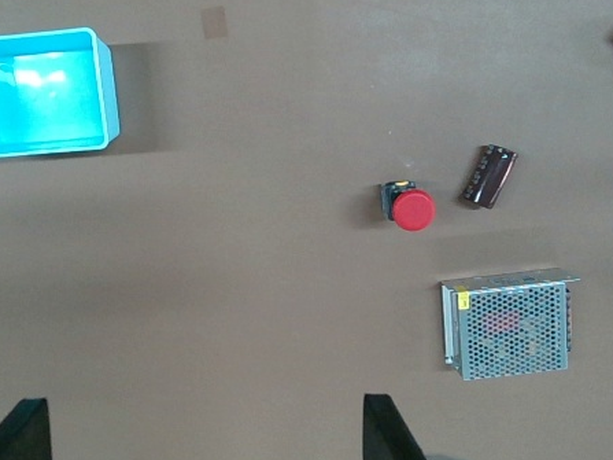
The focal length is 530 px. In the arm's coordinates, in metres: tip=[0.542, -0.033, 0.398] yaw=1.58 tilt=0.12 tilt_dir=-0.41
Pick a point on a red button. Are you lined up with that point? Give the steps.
Red button: at (412, 208)
Spot straight below the gripper: (251, 191)
Gap right in the picture ≈ 0.150 m
Gap up in the picture ≈ -0.005 m
Picture right, in the arm's axes = (cos(yaw), sin(yaw)) = (cos(1.58), sin(1.58)) = (-0.009, 1.000)
Picture up, in the arm's axes = (-sin(yaw), cos(yaw)) = (-1.000, -0.009)
Move = gap right × picture right + gap up × picture up = 0.150 × (-0.009, 1.000) + (-0.005) × (-1.000, -0.009) = (0.004, 0.150) m
New position = tip + move = (0.542, -0.033) + (0.004, 0.150) = (0.546, 0.117) m
Length of the move = √(0.004² + 0.150²) = 0.150 m
Lined up (within 0.02 m)? 0.150 ≥ 0.02, so no
